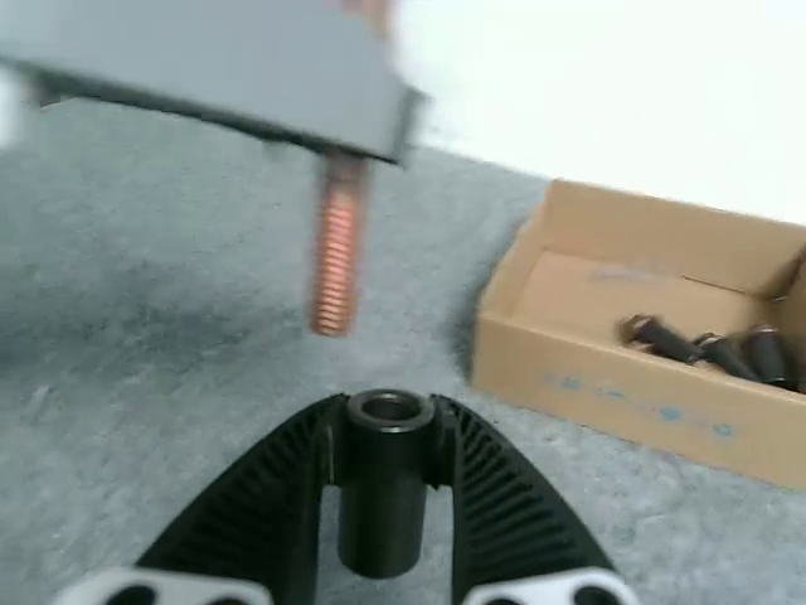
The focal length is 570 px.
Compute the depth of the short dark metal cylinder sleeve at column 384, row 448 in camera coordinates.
~11.0 centimeters
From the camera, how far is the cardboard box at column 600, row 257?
~37.4 centimeters
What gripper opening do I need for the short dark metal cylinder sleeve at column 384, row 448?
~1.7 centimeters
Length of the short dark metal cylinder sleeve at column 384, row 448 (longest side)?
~3.9 centimeters
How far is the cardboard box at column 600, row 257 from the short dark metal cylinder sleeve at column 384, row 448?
~29.8 centimeters
